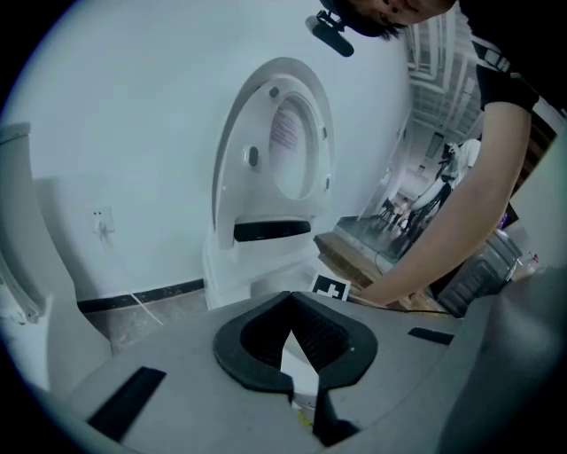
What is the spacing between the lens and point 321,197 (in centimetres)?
44.5

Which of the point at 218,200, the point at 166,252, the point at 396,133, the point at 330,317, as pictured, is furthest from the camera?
the point at 396,133

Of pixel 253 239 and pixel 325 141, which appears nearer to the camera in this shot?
pixel 253 239

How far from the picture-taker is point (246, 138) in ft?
0.733

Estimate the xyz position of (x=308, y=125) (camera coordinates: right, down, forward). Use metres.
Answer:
(0.070, -0.336, 0.383)

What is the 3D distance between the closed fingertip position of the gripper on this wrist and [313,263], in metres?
0.417

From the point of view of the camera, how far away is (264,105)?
230 millimetres

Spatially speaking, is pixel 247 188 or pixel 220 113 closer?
pixel 247 188

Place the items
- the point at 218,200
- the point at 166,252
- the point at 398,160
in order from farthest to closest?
the point at 398,160 > the point at 166,252 > the point at 218,200

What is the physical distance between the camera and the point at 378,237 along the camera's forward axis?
1.644 meters

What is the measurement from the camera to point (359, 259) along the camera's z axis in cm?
112.6

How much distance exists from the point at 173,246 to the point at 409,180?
189.53 inches

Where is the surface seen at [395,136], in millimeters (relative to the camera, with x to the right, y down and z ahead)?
(1484, -1244, 1336)

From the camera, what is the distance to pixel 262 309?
0.078 meters

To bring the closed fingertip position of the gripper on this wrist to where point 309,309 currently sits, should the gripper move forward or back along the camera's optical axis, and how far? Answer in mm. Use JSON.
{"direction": "back", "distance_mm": 29}

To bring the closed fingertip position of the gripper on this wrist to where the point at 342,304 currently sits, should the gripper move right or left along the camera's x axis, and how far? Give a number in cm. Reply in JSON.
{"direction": "right", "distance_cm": 3.0}

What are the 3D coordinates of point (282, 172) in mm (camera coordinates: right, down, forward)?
(-17, -170, 406)

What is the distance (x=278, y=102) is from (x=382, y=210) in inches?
164.81

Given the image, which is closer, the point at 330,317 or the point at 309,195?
the point at 330,317

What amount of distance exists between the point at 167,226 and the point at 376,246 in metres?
1.703

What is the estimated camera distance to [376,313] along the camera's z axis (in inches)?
2.58

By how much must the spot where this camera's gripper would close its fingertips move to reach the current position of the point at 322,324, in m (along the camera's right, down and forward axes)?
(0.013, 0.006, -0.041)

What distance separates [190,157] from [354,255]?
1328 millimetres

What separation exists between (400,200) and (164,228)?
15.392ft

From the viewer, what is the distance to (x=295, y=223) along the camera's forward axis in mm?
449

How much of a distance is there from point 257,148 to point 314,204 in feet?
0.849

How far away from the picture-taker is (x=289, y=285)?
51.4cm
